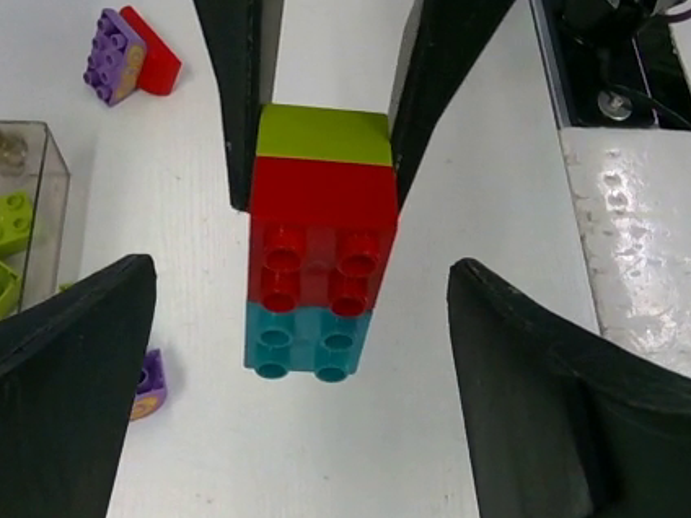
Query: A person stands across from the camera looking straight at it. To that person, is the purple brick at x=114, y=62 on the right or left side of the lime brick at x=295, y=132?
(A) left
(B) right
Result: B
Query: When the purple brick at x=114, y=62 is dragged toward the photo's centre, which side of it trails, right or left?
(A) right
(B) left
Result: B
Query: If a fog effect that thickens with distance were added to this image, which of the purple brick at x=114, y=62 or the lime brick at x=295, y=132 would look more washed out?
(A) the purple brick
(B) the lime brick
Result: A
